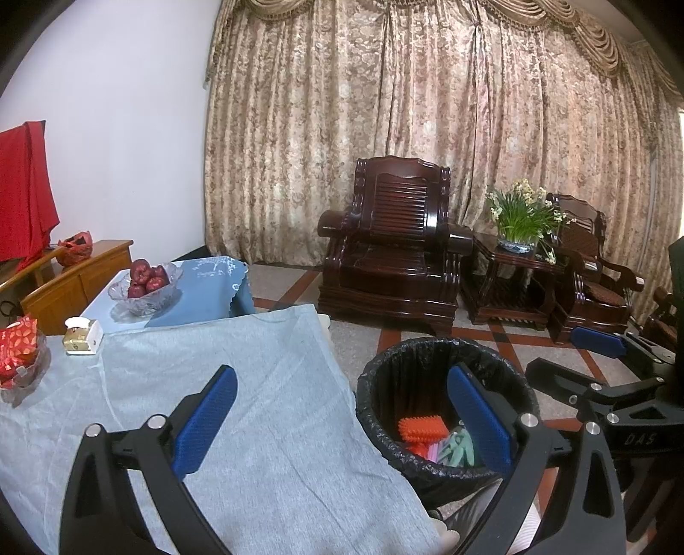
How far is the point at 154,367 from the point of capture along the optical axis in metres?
0.435

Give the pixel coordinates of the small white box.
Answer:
[83, 337]

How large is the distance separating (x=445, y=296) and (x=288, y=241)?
149.8cm

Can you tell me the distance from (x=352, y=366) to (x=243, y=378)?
2.709ft

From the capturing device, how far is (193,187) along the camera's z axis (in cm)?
208.7

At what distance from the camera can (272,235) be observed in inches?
90.53

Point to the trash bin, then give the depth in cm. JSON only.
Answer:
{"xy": [444, 410], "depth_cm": 54.7}

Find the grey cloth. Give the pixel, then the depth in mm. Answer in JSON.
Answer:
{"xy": [239, 410], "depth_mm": 380}

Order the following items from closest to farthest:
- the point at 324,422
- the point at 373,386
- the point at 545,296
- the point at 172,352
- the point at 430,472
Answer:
the point at 430,472, the point at 324,422, the point at 373,386, the point at 172,352, the point at 545,296

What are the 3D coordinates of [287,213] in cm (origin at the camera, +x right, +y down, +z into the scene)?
(-48.0, -67.6, 220.1)

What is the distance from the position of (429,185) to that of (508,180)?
2.254 ft

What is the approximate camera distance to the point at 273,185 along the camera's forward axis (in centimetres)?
211.5

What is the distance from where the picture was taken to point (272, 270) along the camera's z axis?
7.454 ft

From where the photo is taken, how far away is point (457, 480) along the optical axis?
0.250m

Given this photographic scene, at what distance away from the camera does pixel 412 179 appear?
1732 mm

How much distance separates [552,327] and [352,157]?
1952 mm

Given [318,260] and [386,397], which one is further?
[318,260]

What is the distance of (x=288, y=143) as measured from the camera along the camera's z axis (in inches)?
76.61

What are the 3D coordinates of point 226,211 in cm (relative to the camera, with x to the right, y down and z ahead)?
(-111.7, -76.3, 227.5)

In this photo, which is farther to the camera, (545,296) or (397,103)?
(397,103)
